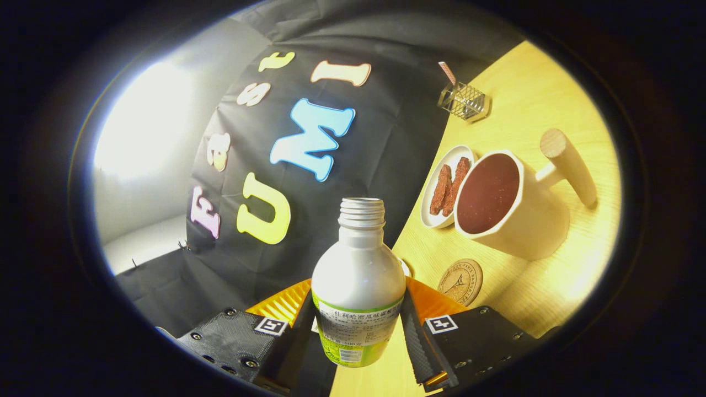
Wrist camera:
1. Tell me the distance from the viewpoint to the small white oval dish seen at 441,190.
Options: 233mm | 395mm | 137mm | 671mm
395mm
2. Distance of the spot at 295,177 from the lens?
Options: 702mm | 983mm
702mm
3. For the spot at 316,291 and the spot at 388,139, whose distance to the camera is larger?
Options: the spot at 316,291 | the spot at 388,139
the spot at 388,139
